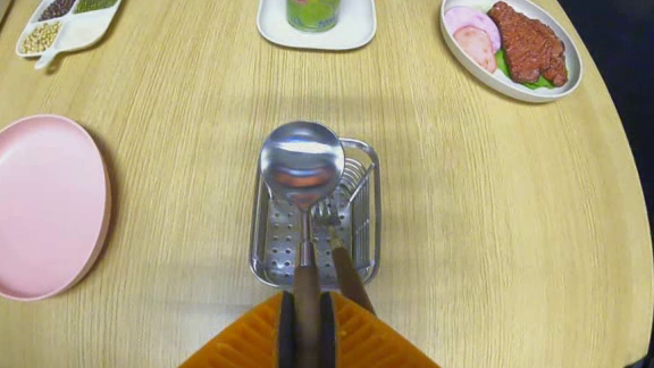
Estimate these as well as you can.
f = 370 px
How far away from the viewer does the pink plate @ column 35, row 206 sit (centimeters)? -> 29.5
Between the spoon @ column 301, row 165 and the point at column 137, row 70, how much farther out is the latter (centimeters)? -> 18.8
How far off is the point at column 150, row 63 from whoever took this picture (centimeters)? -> 38.0
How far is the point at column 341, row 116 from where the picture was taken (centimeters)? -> 36.8
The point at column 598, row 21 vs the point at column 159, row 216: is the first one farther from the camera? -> yep
